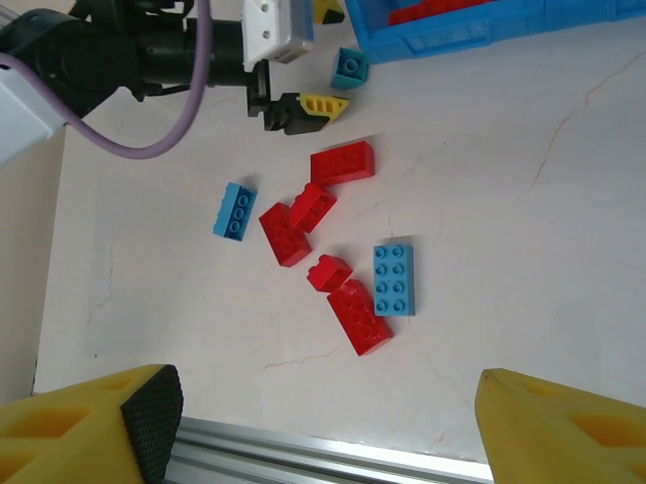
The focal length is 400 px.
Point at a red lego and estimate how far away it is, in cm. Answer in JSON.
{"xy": [368, 332], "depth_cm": 35.4}
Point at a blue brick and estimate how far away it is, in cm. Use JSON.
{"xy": [238, 201], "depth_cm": 45.9}
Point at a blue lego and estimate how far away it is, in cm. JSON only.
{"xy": [394, 259], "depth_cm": 35.5}
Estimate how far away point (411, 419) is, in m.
0.34
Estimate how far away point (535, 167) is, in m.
0.32
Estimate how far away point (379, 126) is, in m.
0.41
